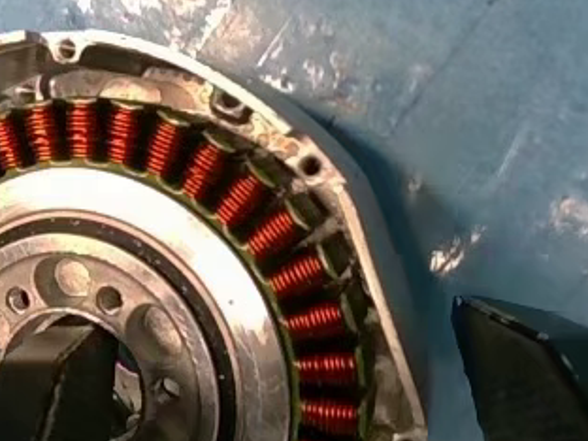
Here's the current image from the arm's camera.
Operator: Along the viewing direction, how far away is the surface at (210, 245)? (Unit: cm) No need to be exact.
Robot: 10 cm from the camera.
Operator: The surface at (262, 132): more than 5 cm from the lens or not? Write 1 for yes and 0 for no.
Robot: 1
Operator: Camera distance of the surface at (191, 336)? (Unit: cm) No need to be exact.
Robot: Roughly 10 cm.
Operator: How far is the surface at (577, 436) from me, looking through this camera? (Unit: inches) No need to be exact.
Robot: 3 in, roughly.
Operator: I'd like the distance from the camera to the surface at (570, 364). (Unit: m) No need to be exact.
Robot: 0.08 m or so.
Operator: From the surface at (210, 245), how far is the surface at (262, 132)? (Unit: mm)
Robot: Estimated: 16 mm.
